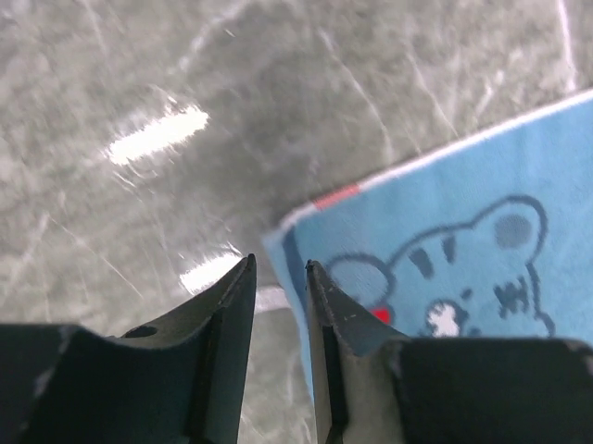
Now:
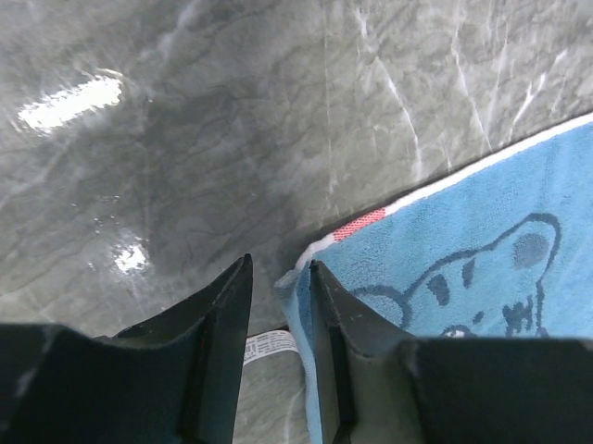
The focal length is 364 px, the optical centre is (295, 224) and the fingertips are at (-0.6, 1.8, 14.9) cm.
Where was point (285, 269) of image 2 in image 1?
[274, 229]
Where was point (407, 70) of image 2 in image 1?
[369, 73]
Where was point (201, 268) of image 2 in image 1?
[212, 227]
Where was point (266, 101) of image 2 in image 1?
[256, 100]
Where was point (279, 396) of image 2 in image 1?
[280, 349]
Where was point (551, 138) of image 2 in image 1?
[519, 126]
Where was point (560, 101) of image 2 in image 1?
[523, 93]
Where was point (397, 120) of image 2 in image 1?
[365, 113]
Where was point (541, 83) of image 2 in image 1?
[500, 79]
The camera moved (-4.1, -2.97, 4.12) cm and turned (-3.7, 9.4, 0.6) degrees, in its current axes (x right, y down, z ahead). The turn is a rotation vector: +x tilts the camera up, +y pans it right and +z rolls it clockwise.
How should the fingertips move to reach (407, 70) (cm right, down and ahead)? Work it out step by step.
Match in image 1: (369, 73)
Lens distortion: small
Corrected for the turn = (369, 73) rotated by (3.7, -9.4, -0.6) degrees = (308, 47)
Disparity in x = 308 - 407 = -99 px
Pixels from centre = 308 - 295 = 13 px
Depth = (focal length * move right - pixels from centre * move ahead) / disparity = (364 * (-4.1) - 13 * 4.12) / (-99) = (-1492.4 - 53.56) / (-99) = -1545.96 / (-99) = 15.6 cm
Right of the camera = (x - centre x) * depth / focal length = (407 - 295) * 15.6 / 364 = 4.8 cm
Down from the camera = (y - centre y) * depth / focal length = (70 - 224) * 15.6 / 364 = -6.6 cm
Offset = (right, down, depth) - fingertips = (4.8, -6.6, 15.6) - (-0.6, 1.8, 14.9) = (5.4, -8.4, 0.7) cm
Between the fingers? no
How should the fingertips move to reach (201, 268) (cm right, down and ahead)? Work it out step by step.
Match in image 1: (212, 227)
Lens distortion: small
Corrected for the turn = (212, 227) rotated by (3.7, -9.4, -0.6) degrees = (146, 204)
Disparity in y = 204 - 268 = -64 px
Pixels from centre = 204 - 224 = -20 px
Depth = (focal length * move down - pixels from centre * move ahead) / disparity = (364 * (-2.97) - (-20) * 4.12) / (-64) = (-1081.08 - (-82.4)) / (-64) = -998.68 / (-64) = 15.6 cm
Right of the camera = (x - centre x) * depth / focal length = (201 - 295) * 15.6 / 364 = -4.0 cm
Down from the camera = (y - centre y) * depth / focal length = (268 - 224) * 15.6 / 364 = 1.9 cm
Offset = (right, down, depth) - fingertips = (-4.0, 1.9, 15.6) - (-0.6, 1.8, 14.9) = (-3.4, 0.1, 0.7) cm
Between the fingers? maybe
